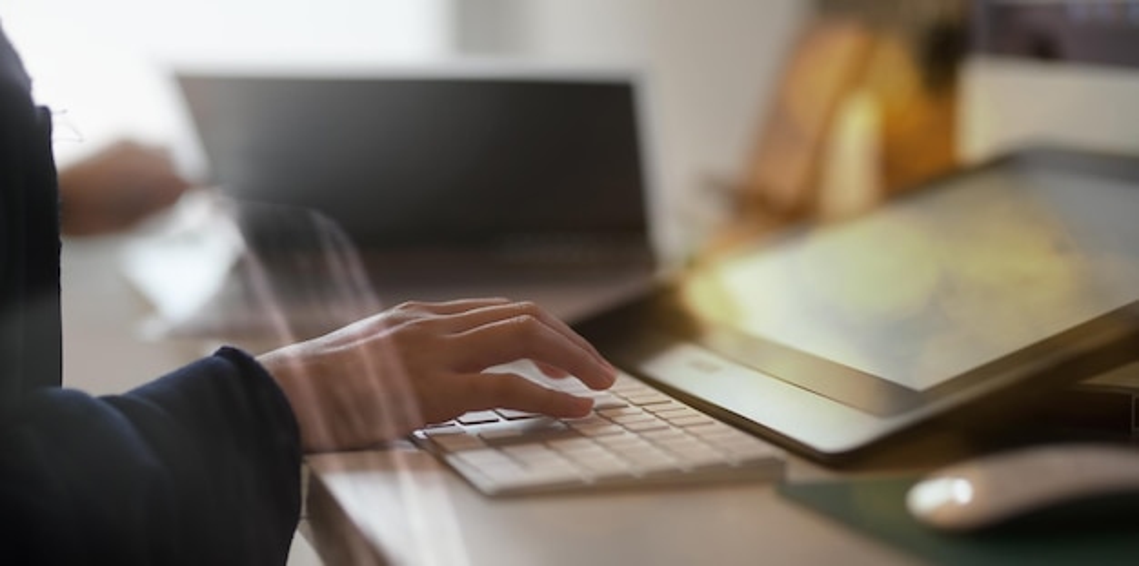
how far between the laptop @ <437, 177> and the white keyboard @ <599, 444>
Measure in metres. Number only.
0.69
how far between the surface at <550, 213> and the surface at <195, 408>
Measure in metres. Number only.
0.77
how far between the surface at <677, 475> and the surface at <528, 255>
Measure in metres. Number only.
0.73
